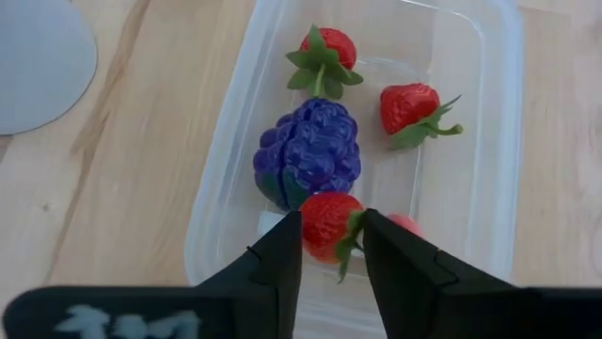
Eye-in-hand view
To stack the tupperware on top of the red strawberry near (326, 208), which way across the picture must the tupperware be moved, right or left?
Left
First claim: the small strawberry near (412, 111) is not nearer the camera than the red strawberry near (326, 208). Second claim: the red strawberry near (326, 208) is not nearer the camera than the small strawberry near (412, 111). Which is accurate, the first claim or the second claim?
The first claim
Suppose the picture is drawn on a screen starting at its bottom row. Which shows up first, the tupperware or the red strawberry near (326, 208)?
The red strawberry
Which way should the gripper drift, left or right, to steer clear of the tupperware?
Left
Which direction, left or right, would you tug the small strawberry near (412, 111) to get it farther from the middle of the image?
Right
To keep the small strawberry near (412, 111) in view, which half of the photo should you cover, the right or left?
Left
